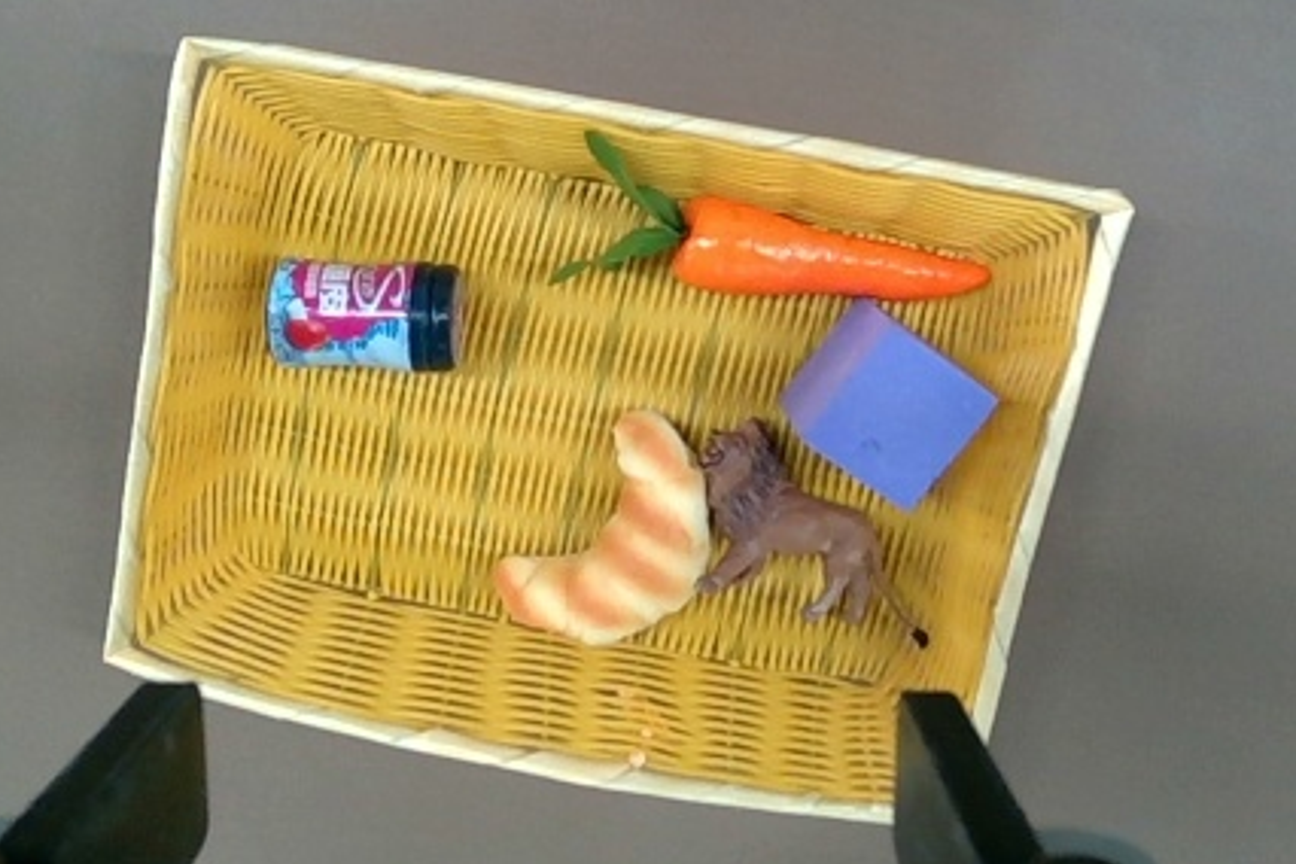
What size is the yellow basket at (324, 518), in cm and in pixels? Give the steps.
Physical size ≈ 37.7 cm
Edges: (145, 364), (1038, 520)
Size in pixels = √((1038 - 145)² + (520 - 364)²) = 907 px
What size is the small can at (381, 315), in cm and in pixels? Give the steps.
Physical size ≈ 8.1 cm
Edges: (268, 312), (457, 317)
Size in pixels = √((457 - 268)² + (317 - 312)²) = 189 px
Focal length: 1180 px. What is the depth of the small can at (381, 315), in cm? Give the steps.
Depth = focal length · physical size / size in pixels = 1180 · 8.1 / 189 = 50.6 cm
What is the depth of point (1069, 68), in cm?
52.5
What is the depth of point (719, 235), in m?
0.51
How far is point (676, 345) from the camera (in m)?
0.55
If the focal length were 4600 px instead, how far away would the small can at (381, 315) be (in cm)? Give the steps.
Depth = focal length · physical size / size in pixels = 4600 · 8.1 / 189 = 197.1 cm
